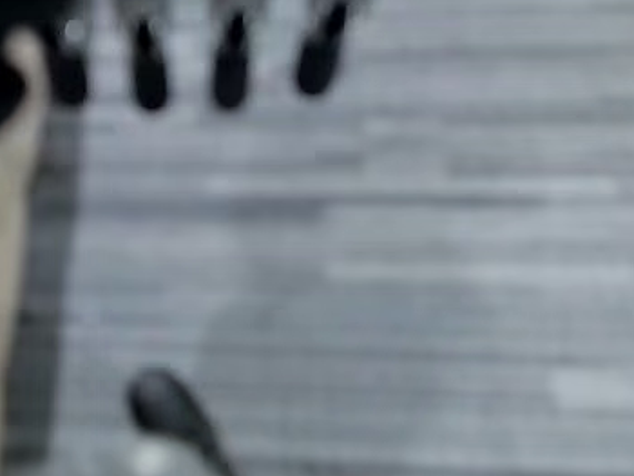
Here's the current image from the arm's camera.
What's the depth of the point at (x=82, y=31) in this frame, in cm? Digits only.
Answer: 12.6
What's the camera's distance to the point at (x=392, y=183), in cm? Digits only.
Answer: 65.4
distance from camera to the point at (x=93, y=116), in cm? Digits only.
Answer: 62.9
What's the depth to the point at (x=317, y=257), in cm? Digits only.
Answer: 62.7
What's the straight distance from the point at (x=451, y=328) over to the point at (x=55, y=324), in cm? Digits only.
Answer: 40.7
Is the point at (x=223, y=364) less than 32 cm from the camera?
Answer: No.
